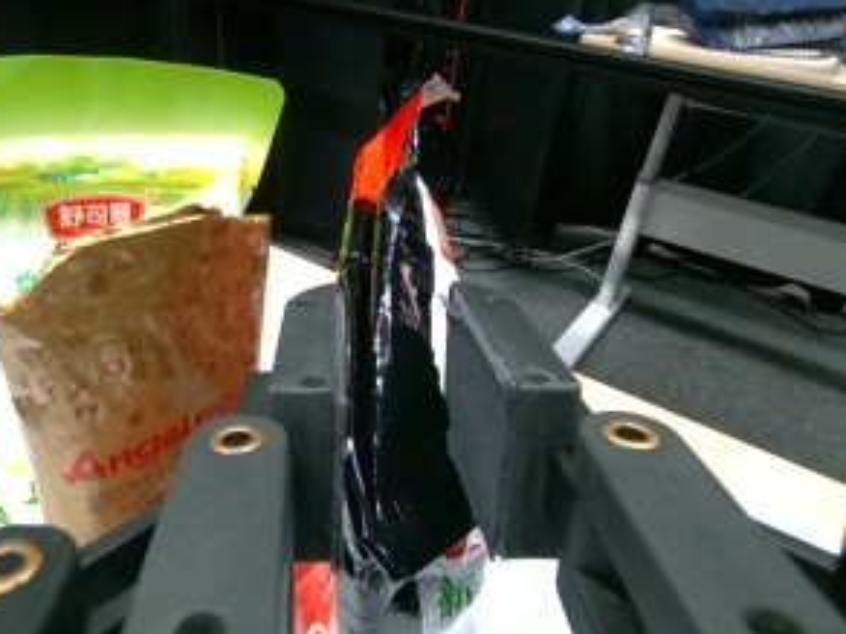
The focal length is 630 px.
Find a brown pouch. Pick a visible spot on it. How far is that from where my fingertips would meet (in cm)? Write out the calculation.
Where the fingertips would meet: pixel (390, 329), depth ~ 11.2 cm
Brown pouch: pixel (134, 380), depth ~ 19.2 cm
Forward = object depth - fingertip depth = 19.2 - 11.2 = 8.0 cm
Right of the fingertips ~ -7.2 cm
Down from the fingertips ~ 2.0 cm
Distance = sqrt(forward**2 + right**2 + down**2) = sqrt(8.0**2 + (-7.2)**2 + 2.0**2) = 10.9 cm
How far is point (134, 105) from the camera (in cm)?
25.6
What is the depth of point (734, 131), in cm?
157.9
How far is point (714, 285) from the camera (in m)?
1.857
